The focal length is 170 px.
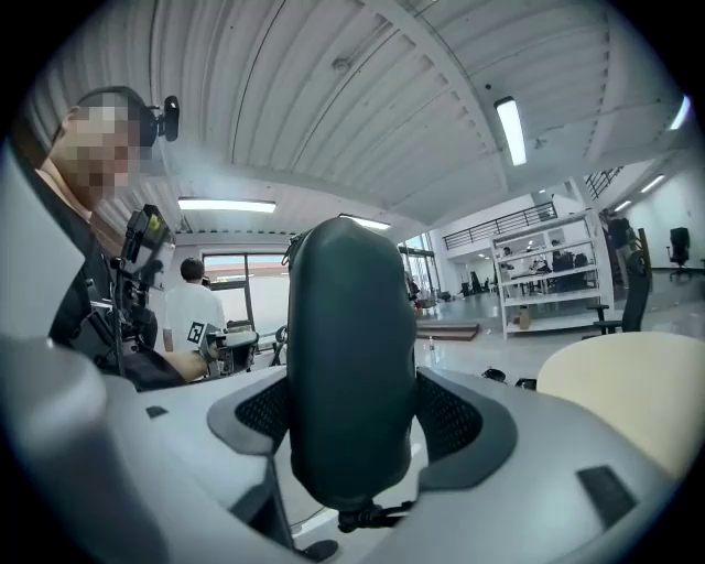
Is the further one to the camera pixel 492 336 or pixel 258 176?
pixel 492 336

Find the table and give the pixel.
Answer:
(643, 384)

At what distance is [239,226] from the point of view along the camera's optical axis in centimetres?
270.7

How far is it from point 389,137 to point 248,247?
326.8 centimetres

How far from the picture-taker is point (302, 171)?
181.6 cm

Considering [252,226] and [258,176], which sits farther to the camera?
[252,226]

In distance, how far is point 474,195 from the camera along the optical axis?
2777mm

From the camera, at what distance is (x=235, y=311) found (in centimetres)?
316.8

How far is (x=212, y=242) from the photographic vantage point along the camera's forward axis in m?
2.639

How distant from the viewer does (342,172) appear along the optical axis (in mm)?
1977

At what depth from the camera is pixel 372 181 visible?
7.388 feet

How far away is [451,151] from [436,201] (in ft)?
4.463

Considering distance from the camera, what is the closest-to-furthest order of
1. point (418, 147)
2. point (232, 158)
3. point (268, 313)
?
1. point (232, 158)
2. point (418, 147)
3. point (268, 313)

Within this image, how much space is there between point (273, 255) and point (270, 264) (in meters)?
0.251

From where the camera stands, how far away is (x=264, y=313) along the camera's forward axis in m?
3.483

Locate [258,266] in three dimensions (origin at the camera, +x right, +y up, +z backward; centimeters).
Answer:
(-220.7, 45.5, -345.5)

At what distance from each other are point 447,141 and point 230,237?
3.985 m

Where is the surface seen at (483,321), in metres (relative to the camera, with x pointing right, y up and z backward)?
(2.932, -0.807, -3.256)
